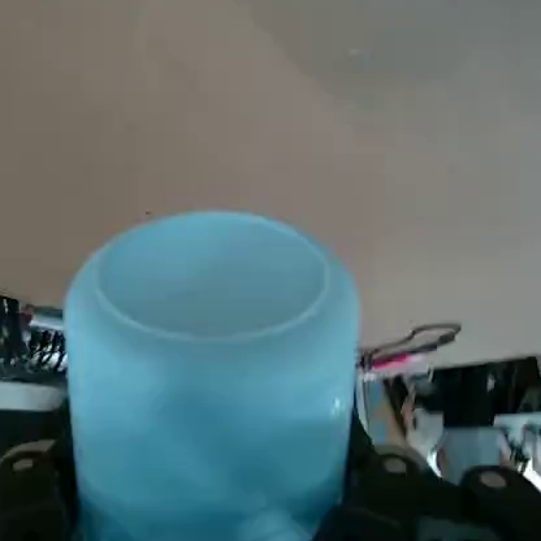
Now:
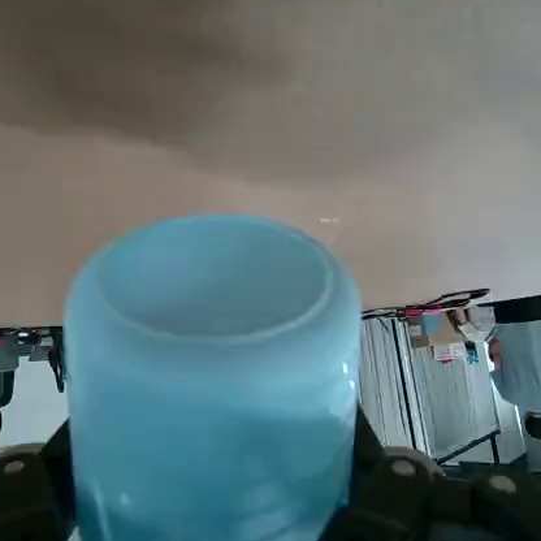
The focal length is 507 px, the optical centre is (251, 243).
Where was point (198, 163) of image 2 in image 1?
out of view
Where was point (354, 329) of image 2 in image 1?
moved
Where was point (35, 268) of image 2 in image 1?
[21, 91]
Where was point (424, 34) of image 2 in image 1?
out of view
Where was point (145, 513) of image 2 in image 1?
moved
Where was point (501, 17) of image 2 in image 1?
out of view
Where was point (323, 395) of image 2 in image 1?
moved
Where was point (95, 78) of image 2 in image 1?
out of view
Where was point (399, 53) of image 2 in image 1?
out of view
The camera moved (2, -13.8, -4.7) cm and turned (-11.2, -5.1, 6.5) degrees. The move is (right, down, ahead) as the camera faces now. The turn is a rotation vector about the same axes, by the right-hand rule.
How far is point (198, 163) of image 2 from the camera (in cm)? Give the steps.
Match in image 1: out of view, so can't triangulate
Depth: about 17.5 cm
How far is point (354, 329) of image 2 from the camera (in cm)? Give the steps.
Match in image 1: it moved, so can't triangulate
Depth: about 9.7 cm
